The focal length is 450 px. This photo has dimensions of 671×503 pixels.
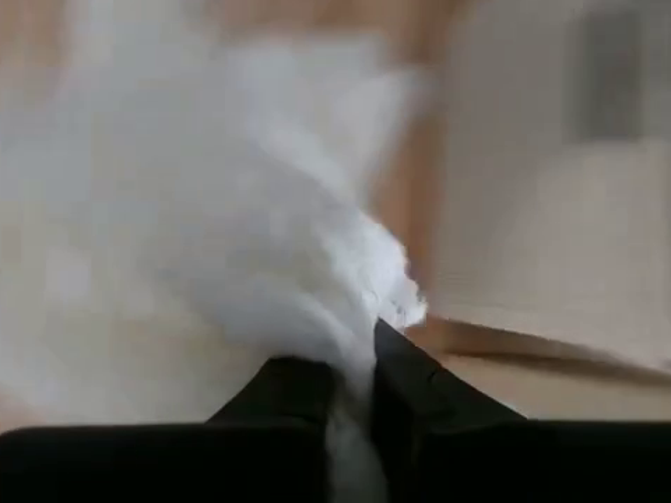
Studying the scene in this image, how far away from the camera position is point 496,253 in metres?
0.327

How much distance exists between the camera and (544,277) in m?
0.293

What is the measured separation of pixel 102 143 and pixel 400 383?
0.954 ft

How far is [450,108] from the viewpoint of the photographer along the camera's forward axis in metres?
0.404

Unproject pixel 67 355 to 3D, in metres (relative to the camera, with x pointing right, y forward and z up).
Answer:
(-0.168, 0.268, -0.065)

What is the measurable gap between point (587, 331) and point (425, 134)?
20.8 centimetres

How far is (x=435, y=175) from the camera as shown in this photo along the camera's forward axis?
0.398 meters

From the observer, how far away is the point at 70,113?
286 millimetres

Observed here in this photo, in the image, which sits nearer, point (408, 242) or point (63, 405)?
point (63, 405)

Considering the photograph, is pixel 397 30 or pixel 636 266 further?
pixel 397 30

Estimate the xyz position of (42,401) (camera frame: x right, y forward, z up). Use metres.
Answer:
(-0.180, 0.260, -0.092)

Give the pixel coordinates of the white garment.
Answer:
[373,302]

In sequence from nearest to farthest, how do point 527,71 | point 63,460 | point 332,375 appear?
1. point 63,460
2. point 332,375
3. point 527,71

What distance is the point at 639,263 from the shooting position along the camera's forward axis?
250mm

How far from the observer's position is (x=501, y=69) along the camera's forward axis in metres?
0.358

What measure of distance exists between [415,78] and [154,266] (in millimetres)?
271

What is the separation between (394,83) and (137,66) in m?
0.208

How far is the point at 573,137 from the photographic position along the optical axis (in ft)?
0.968
